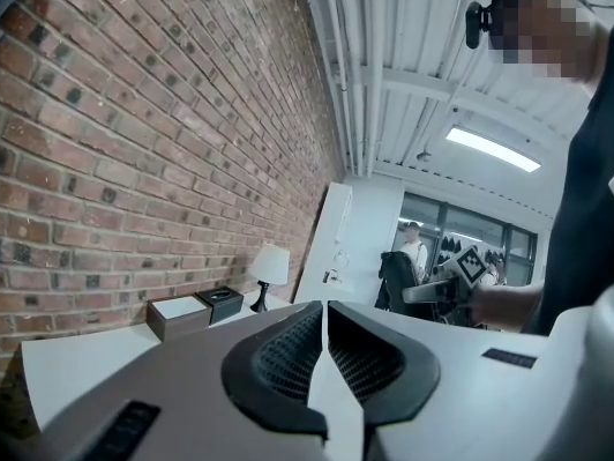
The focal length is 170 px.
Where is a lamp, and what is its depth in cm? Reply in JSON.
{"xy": [269, 267], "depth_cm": 82.8}
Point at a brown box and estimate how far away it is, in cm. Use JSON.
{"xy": [172, 315], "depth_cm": 40.1}
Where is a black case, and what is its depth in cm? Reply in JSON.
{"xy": [225, 302], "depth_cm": 64.5}
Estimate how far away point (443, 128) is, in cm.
184.2
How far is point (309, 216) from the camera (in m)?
1.894
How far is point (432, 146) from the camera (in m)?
2.211
